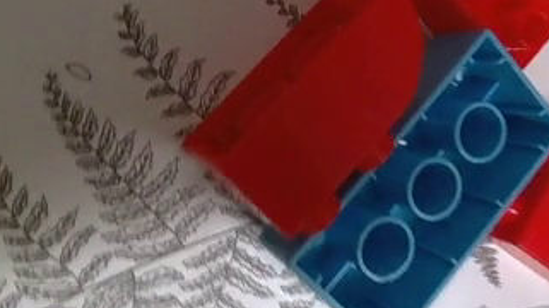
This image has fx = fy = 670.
To stop the red lego at pixel (313, 112) from being pushed sideways into the blue brick at pixel (476, 132), which side of the red lego at pixel (313, 112) should a stopper go on, right or left, as the camera sees it? Answer: right
Sweeping the blue brick at pixel (476, 132) closer to the red lego at pixel (313, 112): fingers go on which side of the blue brick at pixel (476, 132), right or left, in the camera view? Answer: right
